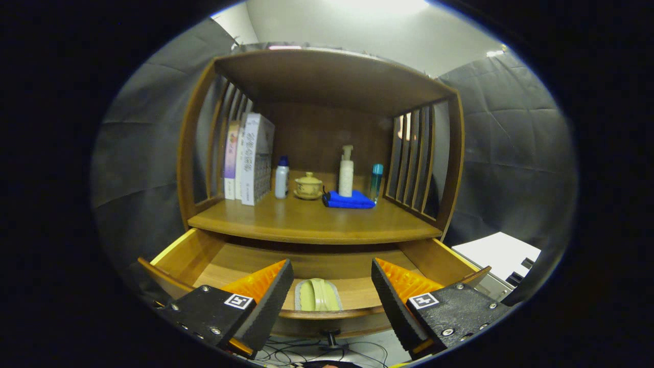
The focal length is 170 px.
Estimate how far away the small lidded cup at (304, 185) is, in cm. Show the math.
Actual span ≈ 7.6 cm
Edge pixels: (295, 185), (321, 186)
Apparent span = √((321 − 295)² + (186 − 185)²) = 26 px
Depth = focal length × actual span ÷ apparent span = 170 × 7.6 ÷ 26 = 49.7 cm
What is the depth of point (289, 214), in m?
0.35
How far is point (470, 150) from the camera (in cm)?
77.6
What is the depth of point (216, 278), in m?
0.22
